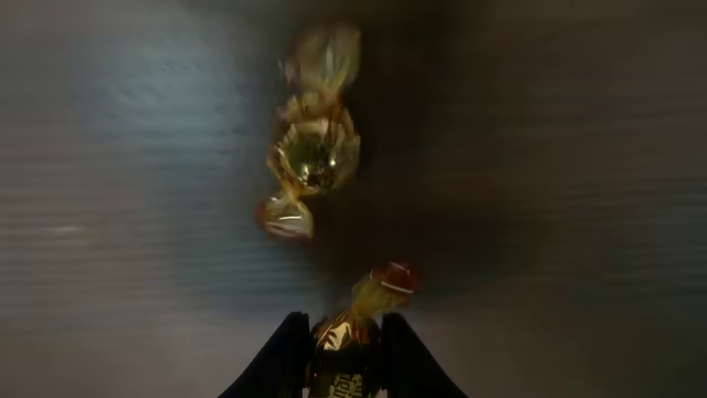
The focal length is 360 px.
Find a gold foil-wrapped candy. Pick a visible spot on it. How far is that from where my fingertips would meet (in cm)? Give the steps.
Where the fingertips would meet: at (352, 313), depth ≈ 9.9 cm
Gold foil-wrapped candy: at (313, 160), depth ≈ 9.5 cm
Forward = object depth − fingertip depth = 9.5 − 9.9 = -0.4 cm
Right of the fingertips ≈ -1.0 cm
Down from the fingertips ≈ -4.1 cm
Total distance = √(forward² + right² + down²) = √((-0.4)² + (-1.0)² + (-4.1)²) = 4.2 cm
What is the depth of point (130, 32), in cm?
9.2
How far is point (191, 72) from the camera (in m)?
0.096
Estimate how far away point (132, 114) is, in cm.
9.9
